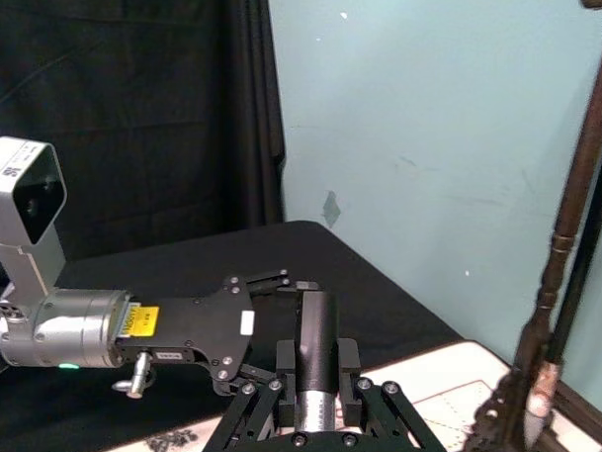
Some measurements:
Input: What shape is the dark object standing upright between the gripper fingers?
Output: A cylinder.
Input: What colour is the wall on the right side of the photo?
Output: The wall is a pale blue-green.
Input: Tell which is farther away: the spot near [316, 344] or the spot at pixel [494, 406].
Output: the spot at pixel [494, 406]
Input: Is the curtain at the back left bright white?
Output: No, it's black.
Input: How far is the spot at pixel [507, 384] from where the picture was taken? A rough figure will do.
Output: 11 in
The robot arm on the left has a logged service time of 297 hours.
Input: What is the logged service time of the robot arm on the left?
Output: 297 hours.
